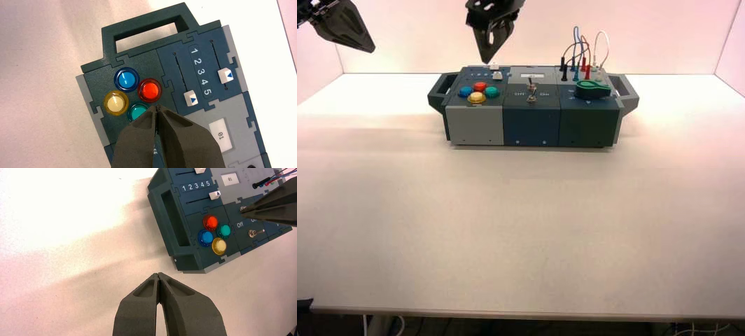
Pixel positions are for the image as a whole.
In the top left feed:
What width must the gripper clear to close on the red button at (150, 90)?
around 3 centimeters
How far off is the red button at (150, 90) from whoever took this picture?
around 19 centimeters
